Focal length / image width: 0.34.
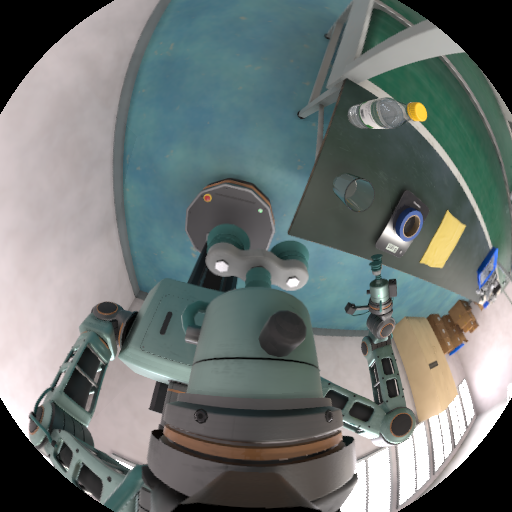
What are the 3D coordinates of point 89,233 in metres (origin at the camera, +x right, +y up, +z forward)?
(-1.178, 0.159, 0.844)

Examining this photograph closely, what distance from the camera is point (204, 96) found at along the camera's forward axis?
0.750 metres

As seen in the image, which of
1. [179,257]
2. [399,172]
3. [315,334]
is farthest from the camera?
[315,334]

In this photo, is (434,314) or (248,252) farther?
(434,314)

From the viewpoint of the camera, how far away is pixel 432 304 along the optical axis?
2.005m

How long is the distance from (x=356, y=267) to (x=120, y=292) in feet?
7.780

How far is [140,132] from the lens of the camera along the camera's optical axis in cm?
85.2

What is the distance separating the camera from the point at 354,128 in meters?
0.303

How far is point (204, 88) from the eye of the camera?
0.714 m

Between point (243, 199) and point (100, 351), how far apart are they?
2.974ft

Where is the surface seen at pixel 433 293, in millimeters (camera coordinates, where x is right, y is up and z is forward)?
(2951, -623, 1814)

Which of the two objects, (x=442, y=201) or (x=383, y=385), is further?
(x=442, y=201)

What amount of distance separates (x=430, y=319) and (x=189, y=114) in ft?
15.613

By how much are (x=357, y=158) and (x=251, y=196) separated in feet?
2.102

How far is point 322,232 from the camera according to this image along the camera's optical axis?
48.3 cm

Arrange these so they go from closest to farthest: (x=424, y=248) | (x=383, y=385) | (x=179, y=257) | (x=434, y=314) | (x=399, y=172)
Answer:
(x=383, y=385) < (x=399, y=172) < (x=424, y=248) < (x=179, y=257) < (x=434, y=314)

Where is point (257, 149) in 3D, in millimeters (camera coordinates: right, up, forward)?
(9, 674, 976)

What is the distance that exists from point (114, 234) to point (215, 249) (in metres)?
1.605

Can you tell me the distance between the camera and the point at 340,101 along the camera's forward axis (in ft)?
0.874

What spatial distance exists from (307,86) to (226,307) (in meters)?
1.280

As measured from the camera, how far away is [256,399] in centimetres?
3.3

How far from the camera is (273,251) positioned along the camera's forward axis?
5.17 inches

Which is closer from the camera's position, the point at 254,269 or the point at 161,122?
the point at 254,269
